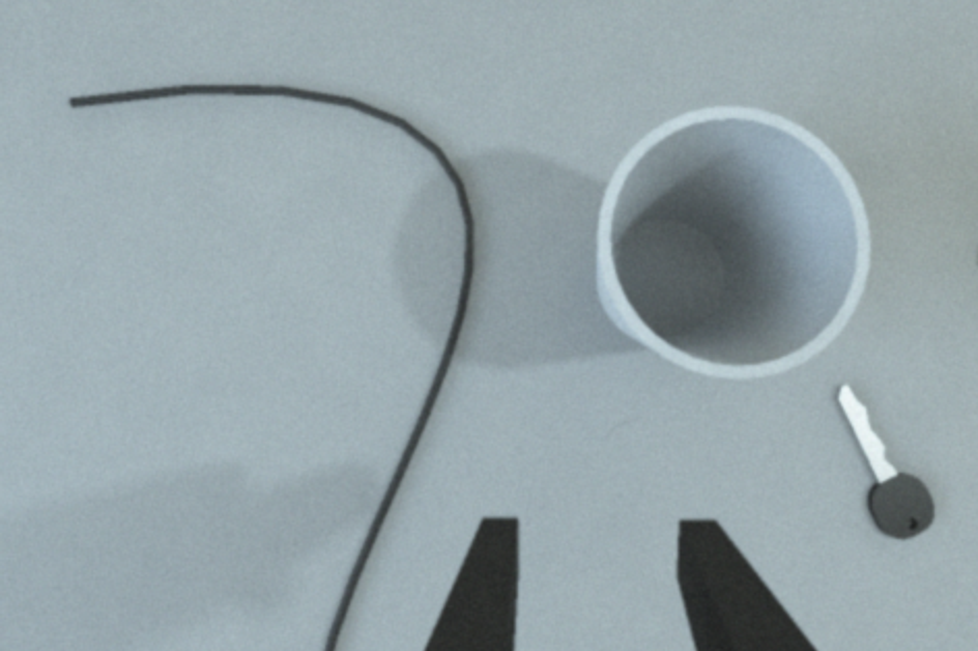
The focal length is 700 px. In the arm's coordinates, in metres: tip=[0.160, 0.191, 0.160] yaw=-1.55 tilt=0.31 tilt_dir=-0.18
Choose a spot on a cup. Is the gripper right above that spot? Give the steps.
Cup: pixel (732, 243)
Going straight down, the gripper lands at: (557, 471)
Error right in the picture: about 0.056 m
Error up in the picture: about 0.075 m
Picture right, in the arm's axes = (cos(yaw), sin(yaw)) = (cos(-1.55), sin(-1.55)) = (0.021, -1.000)
Picture up, in the arm's axes = (-sin(yaw), cos(yaw)) = (1.000, 0.021)
Move = error right * picture right + error up * picture up = 0.056 * (0.021, -1.000) + 0.075 * (1.000, 0.021) = (0.076, -0.054) m
Goal = tip + move = (0.160, 0.191) + (0.076, -0.054) = (0.236, 0.137) m
Distance to move = sqrt(0.076^2 + (-0.054)^2) = 0.093 m
Lined up (within 0.02 m)? 0.093 >= 0.02, so no
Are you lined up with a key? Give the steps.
Key: pixel (889, 486)
Going straight down, the gripper lands at: (557, 471)
Error right in the picture: about 0.111 m
Error up in the picture: about -0.004 m
Picture right, in the arm's axes = (cos(yaw), sin(yaw)) = (cos(-1.55), sin(-1.55)) = (0.021, -1.000)
Picture up, in the arm's axes = (-sin(yaw), cos(yaw)) = (1.000, 0.021)
Move = error right * picture right + error up * picture up = 0.111 * (0.021, -1.000) + (-0.004) * (1.000, 0.021) = (-0.002, -0.111) m
Goal = tip + move = (0.160, 0.191) + (-0.002, -0.111) = (0.158, 0.080) m
Distance to move = sqrt((-0.002)^2 + (-0.111)^2) = 0.111 m
Lined up (within 0.02 m)? 0.111 >= 0.02, so no
